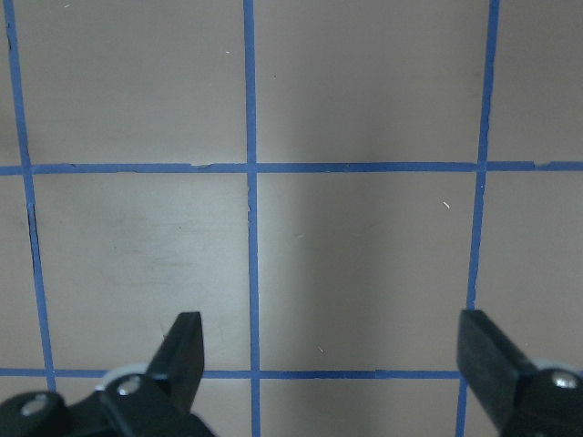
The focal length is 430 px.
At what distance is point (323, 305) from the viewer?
47.2 centimetres

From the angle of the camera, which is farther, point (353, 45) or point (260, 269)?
point (260, 269)

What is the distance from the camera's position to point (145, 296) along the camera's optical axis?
18.63 inches

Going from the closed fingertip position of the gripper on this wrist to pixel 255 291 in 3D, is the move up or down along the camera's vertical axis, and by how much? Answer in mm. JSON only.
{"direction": "down", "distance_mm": 44}

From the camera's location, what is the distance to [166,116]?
1.431 feet

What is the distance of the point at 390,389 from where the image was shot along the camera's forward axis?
49.1cm

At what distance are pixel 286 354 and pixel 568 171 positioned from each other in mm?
361

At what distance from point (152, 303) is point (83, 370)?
120 mm

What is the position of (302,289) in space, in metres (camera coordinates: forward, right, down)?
(0.469, 0.004, 0.079)

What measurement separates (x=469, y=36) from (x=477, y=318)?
370 mm

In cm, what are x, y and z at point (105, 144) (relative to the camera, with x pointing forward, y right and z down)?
(44.2, -20.1, -7.5)

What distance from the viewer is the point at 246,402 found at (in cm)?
49.6

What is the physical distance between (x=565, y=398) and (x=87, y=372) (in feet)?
1.71

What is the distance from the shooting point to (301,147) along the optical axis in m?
0.44

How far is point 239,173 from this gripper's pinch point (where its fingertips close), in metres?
0.31

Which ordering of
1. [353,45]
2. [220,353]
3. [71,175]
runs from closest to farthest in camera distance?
1. [353,45]
2. [71,175]
3. [220,353]

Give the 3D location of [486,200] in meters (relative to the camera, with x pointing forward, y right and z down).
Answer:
(0.448, 0.198, -0.017)

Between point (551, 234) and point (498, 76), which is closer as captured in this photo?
point (498, 76)

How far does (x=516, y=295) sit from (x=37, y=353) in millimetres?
544

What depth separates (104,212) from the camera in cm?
45.6

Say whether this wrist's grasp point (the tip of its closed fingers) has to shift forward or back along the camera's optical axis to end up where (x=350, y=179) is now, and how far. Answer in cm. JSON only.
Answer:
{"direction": "forward", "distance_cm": 28.7}

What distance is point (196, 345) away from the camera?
0.14 m

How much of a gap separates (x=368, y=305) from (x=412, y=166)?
0.16 m

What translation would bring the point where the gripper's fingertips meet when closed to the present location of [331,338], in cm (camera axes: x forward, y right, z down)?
(32.0, 2.5, 9.8)

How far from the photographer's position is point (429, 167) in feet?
1.45

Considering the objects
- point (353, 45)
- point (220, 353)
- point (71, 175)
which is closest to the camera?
point (353, 45)

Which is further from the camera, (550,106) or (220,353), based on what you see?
(220,353)
